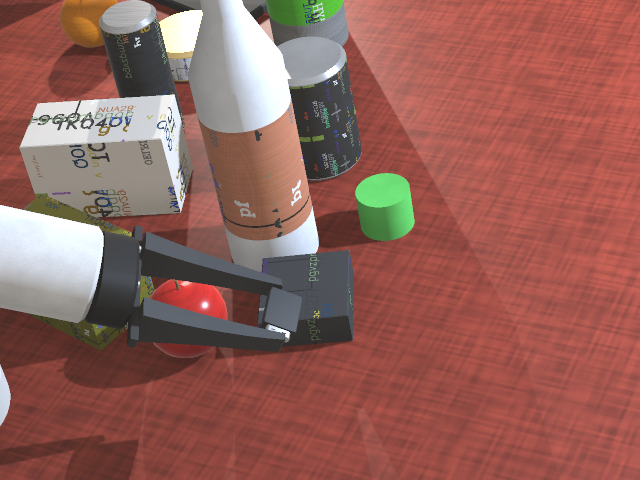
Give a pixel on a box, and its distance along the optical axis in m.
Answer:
(319, 294), 1.255 m

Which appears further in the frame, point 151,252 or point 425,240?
point 425,240

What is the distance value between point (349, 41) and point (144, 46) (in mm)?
249

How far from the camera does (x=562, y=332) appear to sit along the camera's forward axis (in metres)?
1.222

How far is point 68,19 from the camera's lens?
1.615 metres

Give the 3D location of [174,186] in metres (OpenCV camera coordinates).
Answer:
(-0.128, -0.047, 1.393)

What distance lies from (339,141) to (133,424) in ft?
1.084

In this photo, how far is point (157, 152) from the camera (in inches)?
53.82

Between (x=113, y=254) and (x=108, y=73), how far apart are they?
1.841ft

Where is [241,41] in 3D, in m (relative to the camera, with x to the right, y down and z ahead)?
(-0.059, -0.150, 1.198)

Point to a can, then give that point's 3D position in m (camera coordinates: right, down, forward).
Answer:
(137,51), at (-0.164, -0.170, 1.423)

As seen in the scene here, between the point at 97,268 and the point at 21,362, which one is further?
the point at 21,362

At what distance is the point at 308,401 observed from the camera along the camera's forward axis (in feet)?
3.957

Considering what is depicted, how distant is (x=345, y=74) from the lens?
136.8 cm

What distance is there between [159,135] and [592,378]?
0.432 meters

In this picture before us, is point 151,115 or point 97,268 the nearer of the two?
point 97,268

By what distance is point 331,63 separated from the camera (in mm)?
1358

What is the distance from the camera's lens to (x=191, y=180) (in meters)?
1.445

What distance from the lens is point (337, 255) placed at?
1.289 meters
